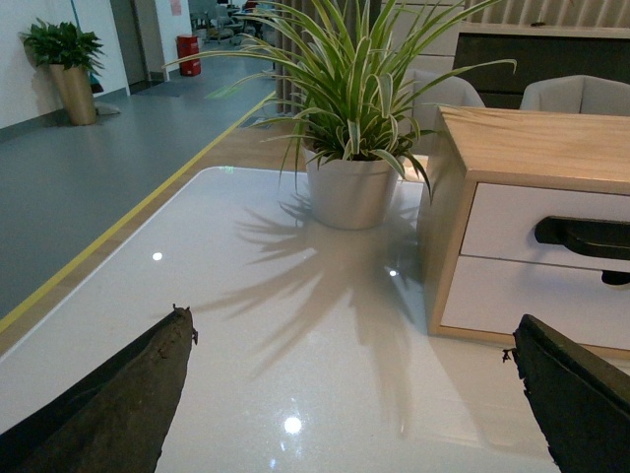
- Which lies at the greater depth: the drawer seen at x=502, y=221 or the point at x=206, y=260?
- the point at x=206, y=260
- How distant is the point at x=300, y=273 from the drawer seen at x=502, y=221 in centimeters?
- ~29.1 cm
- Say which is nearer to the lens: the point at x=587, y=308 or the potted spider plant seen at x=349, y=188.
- the point at x=587, y=308
